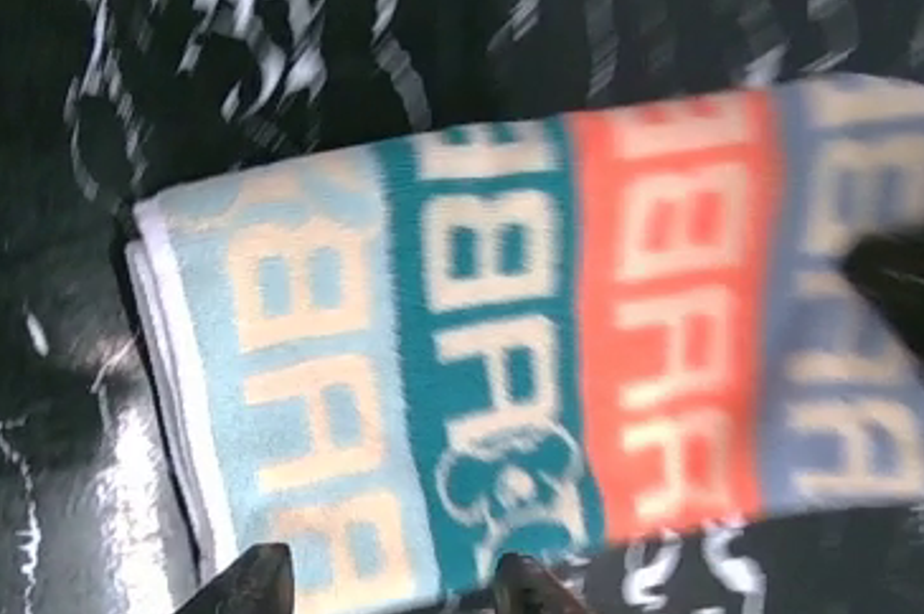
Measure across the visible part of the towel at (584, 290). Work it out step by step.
True size ≈ 13.9 cm
Endpoints: (547, 119), (639, 535)
Apparent size = √((639 − 547)² + (535 − 119)²) = 426 px
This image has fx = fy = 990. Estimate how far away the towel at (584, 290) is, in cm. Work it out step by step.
Depth = focal length × true size / apparent size = 990 × 13.9 / 426 = 32.3 cm
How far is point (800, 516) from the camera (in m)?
0.41
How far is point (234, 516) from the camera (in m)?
0.29
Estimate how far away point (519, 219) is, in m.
0.29
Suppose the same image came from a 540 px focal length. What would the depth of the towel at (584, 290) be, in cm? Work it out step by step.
Depth = focal length × true size / apparent size = 540 × 13.9 / 426 = 17.6 cm
